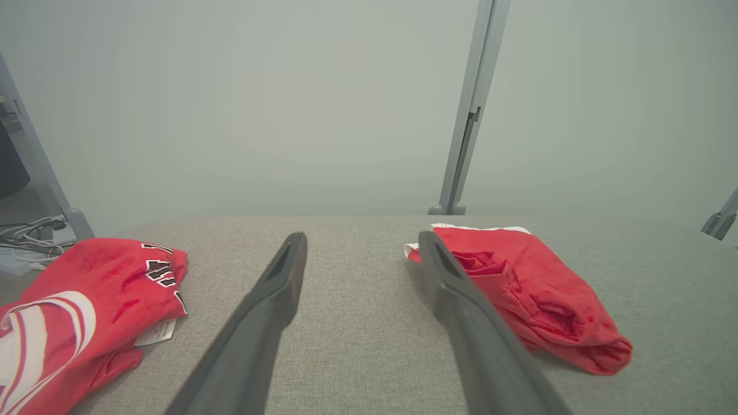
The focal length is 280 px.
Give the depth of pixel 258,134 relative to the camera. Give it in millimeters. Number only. 655
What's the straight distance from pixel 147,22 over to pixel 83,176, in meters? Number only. 0.405
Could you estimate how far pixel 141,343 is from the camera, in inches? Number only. 9.5
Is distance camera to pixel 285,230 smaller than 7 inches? no
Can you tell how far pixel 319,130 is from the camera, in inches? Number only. 26.2
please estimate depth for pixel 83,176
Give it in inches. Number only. 25.8
